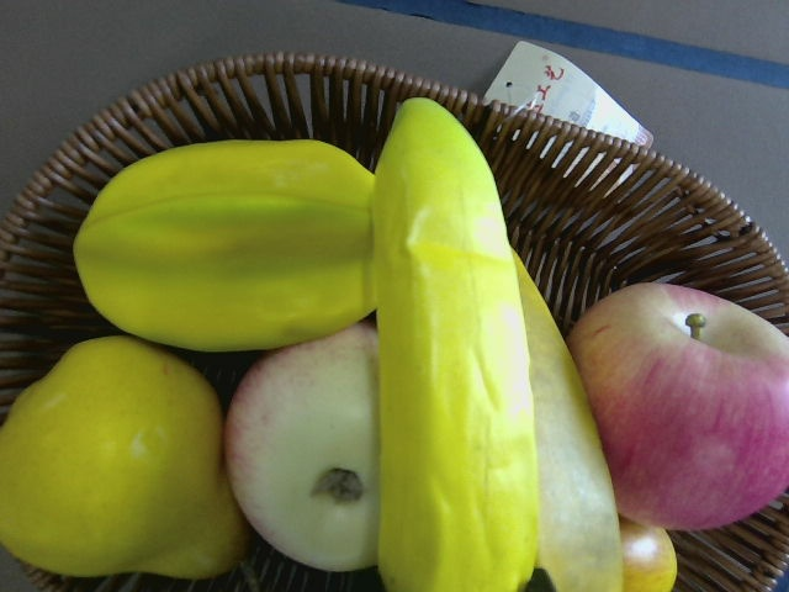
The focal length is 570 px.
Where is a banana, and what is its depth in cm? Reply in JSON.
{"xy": [459, 450], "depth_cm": 11.1}
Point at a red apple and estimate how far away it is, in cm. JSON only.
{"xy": [692, 410], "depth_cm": 16.3}
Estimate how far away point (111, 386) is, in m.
0.167
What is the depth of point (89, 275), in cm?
17.5
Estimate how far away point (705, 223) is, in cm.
21.2
